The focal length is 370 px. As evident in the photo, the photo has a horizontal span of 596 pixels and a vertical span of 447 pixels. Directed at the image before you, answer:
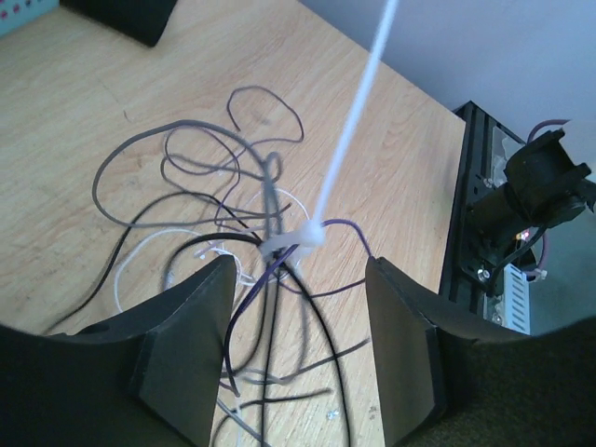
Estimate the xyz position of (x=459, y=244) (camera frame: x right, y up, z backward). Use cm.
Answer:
(20.1, -2.5, -45.2)

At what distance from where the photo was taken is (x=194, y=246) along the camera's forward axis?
313mm

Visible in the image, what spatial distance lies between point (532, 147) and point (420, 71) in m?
0.36

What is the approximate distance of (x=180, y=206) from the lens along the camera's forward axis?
1.071 ft

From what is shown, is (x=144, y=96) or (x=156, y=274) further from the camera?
(x=144, y=96)

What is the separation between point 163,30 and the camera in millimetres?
418

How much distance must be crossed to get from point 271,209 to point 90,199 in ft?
0.53

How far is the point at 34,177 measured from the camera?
28.5cm

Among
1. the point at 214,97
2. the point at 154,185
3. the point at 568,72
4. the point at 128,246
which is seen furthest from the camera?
the point at 568,72

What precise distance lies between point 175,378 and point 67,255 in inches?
9.26

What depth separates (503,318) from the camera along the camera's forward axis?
16.79 inches

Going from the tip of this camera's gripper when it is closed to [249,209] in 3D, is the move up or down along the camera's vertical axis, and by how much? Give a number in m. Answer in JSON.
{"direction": "up", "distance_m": 0.032}

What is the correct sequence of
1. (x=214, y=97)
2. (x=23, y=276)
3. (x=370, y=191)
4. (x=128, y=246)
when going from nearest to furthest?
(x=23, y=276) < (x=128, y=246) < (x=214, y=97) < (x=370, y=191)

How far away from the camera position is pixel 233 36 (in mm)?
483

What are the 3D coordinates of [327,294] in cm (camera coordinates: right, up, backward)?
(2.7, -6.6, -34.5)

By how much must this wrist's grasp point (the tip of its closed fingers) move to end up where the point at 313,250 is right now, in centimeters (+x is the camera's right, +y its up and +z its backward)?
(2.1, -0.8, -21.5)

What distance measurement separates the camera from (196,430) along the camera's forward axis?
9.7 centimetres

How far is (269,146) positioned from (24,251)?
0.25 meters

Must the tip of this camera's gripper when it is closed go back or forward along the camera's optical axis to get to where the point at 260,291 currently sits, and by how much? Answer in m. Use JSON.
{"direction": "forward", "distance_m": 0.167}

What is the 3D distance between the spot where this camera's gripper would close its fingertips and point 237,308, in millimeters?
162

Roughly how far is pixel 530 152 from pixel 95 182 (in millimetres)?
439

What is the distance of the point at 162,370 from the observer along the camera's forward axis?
0.07 meters

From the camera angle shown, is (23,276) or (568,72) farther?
(568,72)

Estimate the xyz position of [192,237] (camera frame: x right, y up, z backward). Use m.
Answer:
(-0.092, -0.011, -0.317)

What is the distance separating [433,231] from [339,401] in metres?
0.25

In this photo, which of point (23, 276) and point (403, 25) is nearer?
point (23, 276)

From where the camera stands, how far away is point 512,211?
0.44 metres
